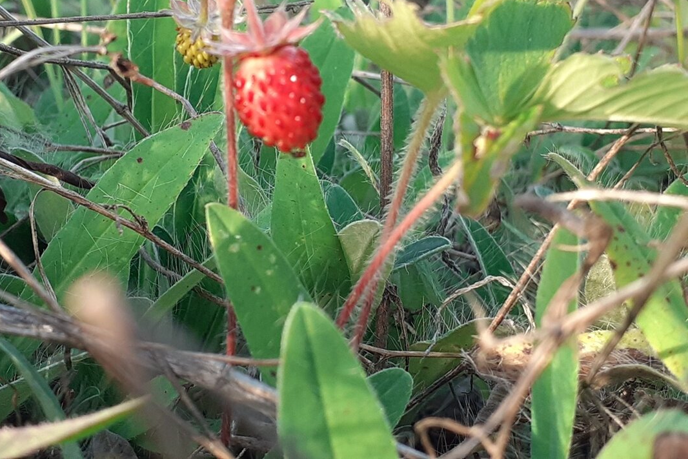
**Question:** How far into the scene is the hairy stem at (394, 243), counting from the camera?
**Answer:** 15 cm

